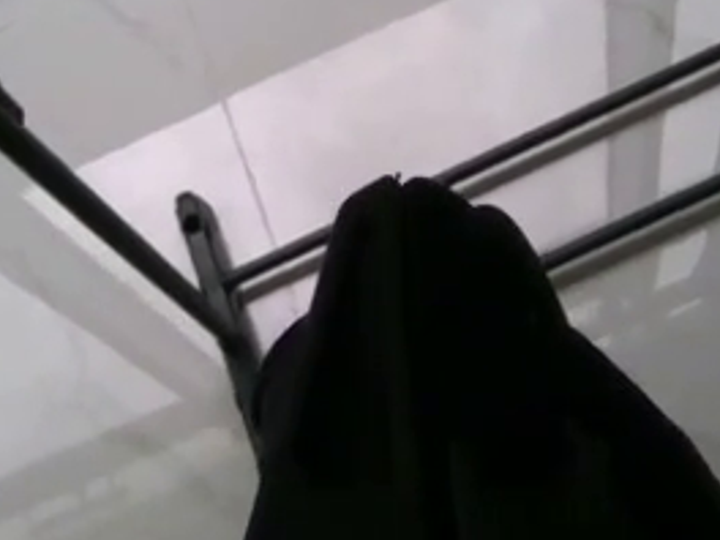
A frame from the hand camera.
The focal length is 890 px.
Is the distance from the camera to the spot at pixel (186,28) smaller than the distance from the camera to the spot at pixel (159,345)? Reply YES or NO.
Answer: NO
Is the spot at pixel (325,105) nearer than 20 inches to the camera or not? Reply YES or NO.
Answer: NO
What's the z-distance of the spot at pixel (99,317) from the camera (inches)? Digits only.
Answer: 41.8
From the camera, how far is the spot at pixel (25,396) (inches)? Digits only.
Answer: 40.9
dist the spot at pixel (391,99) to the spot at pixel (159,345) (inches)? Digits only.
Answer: 16.1
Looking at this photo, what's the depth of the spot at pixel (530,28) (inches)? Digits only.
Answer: 43.0
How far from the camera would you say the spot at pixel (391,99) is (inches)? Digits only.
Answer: 43.1
